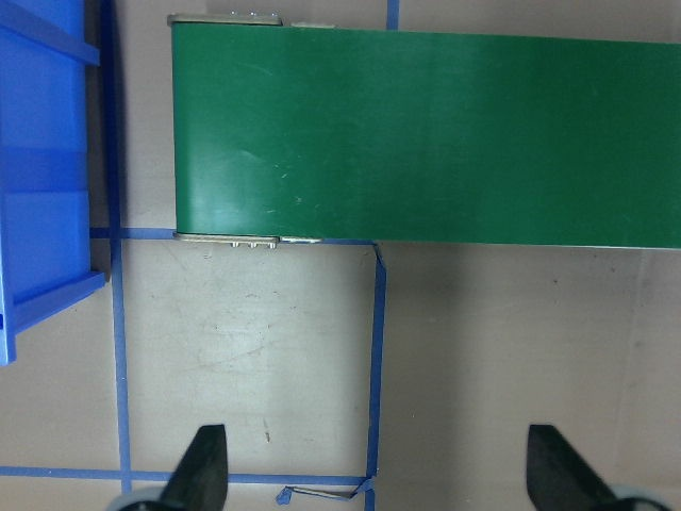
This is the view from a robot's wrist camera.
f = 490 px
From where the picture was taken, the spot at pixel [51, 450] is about 0.478 meters away.
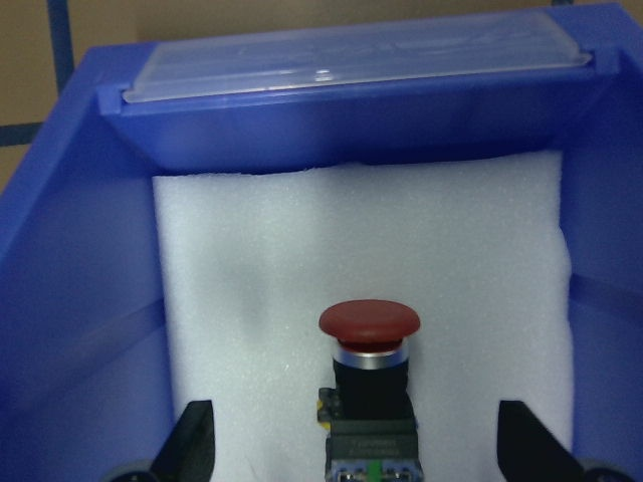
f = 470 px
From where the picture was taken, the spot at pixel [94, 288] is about 0.151 meters away.
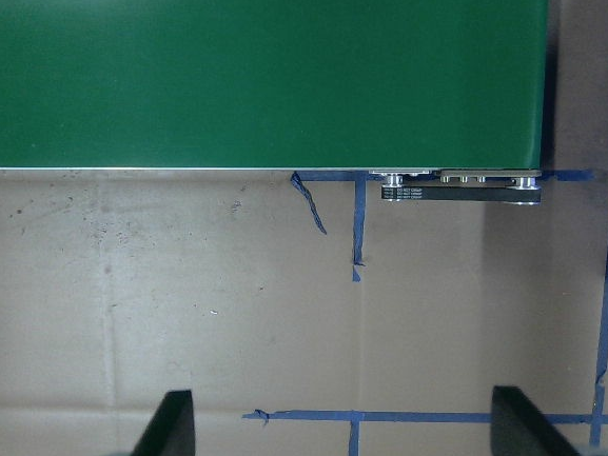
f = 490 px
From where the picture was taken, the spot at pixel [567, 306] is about 0.470 meters away.
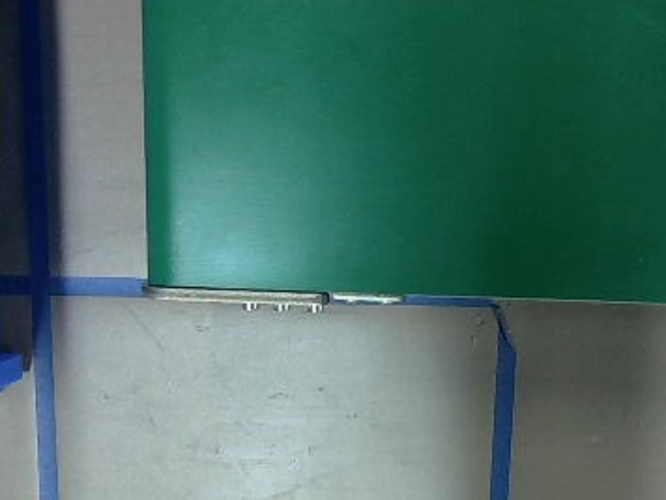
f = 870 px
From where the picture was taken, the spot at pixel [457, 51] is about 0.367 meters away.
